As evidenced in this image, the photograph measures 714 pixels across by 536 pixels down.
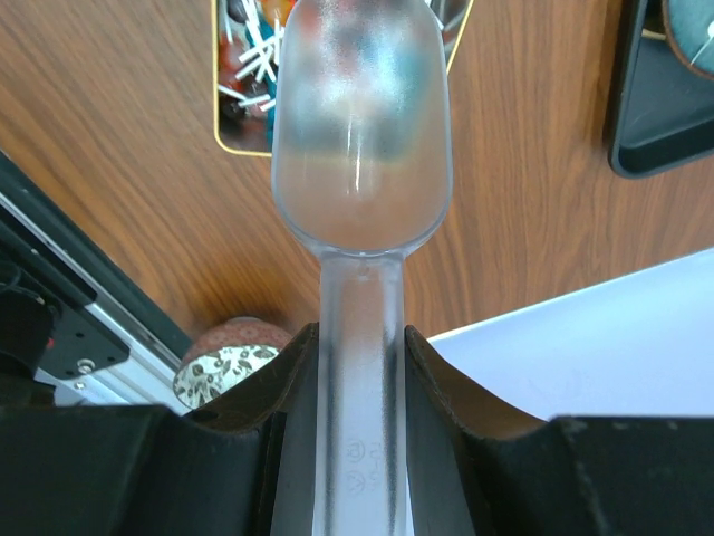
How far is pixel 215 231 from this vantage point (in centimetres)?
32.9

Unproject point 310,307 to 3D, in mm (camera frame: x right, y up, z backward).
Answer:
(-52, -31, -414)

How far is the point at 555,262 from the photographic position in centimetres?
44.2

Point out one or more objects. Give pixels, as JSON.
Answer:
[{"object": "clear plastic scoop", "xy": [362, 123]}]

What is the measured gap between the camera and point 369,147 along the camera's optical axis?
0.12 m

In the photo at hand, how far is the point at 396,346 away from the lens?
0.12m

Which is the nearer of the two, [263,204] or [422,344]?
[422,344]

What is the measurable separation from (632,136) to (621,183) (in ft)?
0.16

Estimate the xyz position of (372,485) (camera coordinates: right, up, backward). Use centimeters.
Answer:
(0.2, -5.6, -11.6)

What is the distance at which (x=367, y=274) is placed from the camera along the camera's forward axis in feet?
0.40

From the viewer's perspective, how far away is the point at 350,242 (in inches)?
4.66

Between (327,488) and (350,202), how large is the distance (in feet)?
0.25

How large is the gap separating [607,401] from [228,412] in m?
0.50

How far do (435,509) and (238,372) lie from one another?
320 millimetres

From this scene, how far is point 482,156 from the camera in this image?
0.33 meters

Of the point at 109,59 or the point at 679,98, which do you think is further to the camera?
the point at 679,98

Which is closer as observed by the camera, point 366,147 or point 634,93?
point 366,147

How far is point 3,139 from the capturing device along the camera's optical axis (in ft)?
0.82
